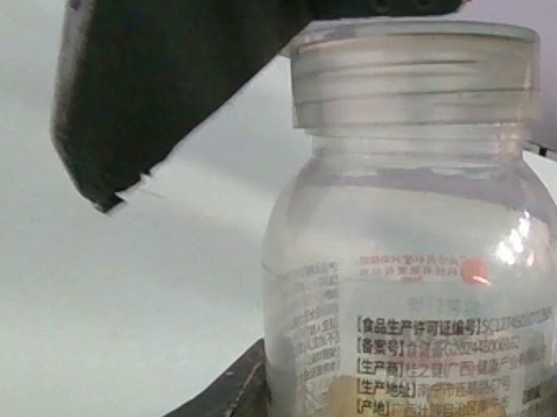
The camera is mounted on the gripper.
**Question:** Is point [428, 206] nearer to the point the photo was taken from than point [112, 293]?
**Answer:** yep

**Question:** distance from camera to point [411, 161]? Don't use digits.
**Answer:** ten centimetres

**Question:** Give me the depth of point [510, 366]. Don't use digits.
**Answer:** ten centimetres

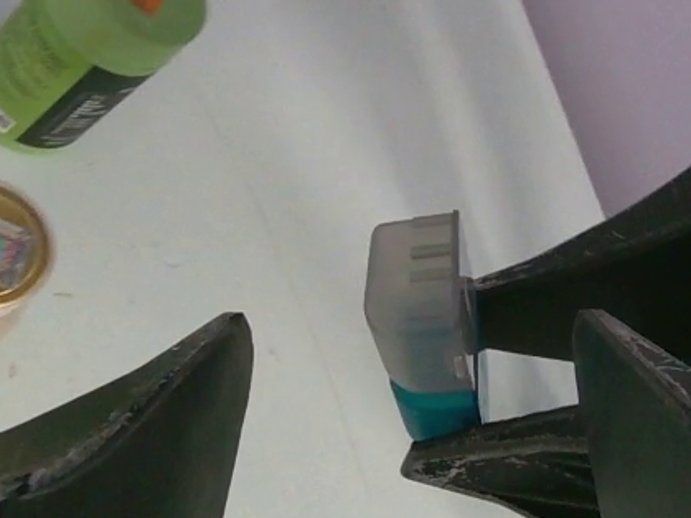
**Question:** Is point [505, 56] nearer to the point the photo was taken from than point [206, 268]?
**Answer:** nope

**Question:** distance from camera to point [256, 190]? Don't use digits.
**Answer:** forty centimetres

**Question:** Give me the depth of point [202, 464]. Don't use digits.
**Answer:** twelve centimetres

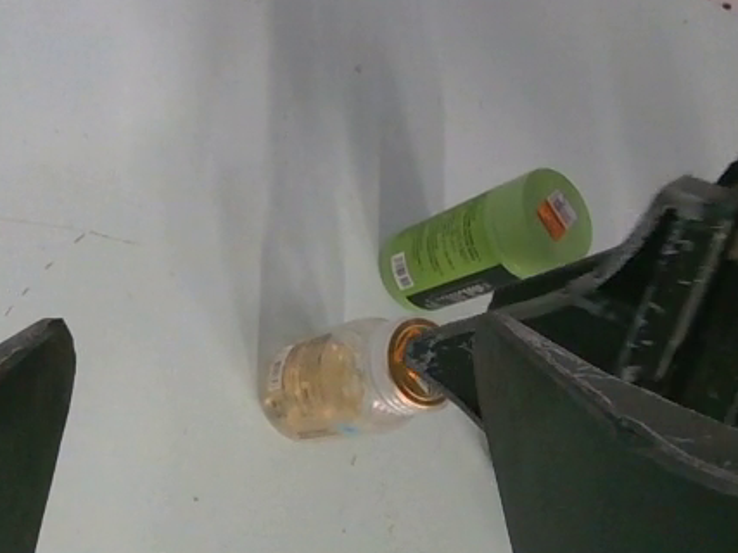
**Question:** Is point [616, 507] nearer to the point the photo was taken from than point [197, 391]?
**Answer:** yep

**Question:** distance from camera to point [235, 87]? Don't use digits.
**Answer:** forty centimetres

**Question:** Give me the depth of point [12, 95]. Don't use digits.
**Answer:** thirty-two centimetres

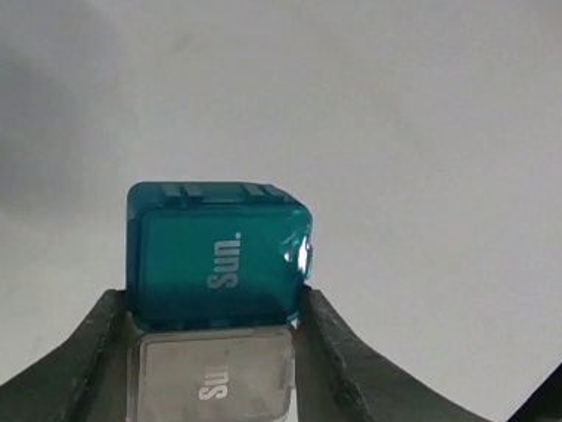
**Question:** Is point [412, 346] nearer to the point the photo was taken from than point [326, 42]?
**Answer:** nope

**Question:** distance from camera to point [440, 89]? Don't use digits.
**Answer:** twenty-two centimetres

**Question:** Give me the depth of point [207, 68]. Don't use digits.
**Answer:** twenty centimetres

